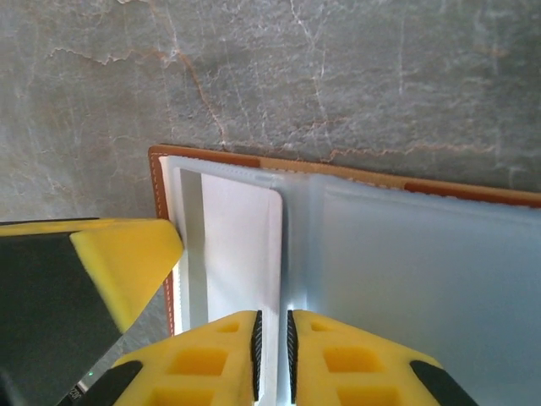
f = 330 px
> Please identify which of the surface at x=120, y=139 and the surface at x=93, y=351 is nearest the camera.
surface at x=93, y=351
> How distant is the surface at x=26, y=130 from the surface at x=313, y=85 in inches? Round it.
8
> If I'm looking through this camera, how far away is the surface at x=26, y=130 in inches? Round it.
8
